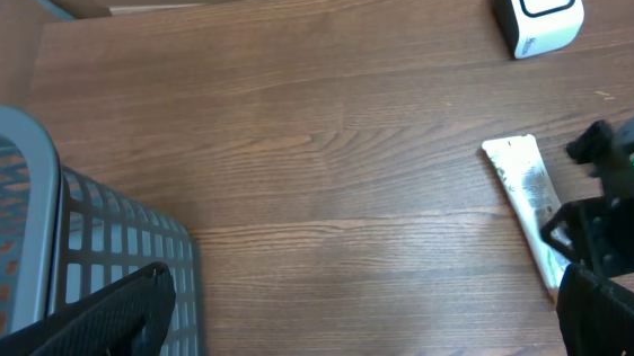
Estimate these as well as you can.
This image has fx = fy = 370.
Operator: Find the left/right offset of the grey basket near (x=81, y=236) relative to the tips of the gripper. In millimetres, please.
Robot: left: 208 millimetres
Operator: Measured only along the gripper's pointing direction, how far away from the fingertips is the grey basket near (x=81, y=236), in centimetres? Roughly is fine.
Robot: 14 centimetres
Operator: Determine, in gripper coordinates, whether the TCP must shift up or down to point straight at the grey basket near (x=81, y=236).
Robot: down
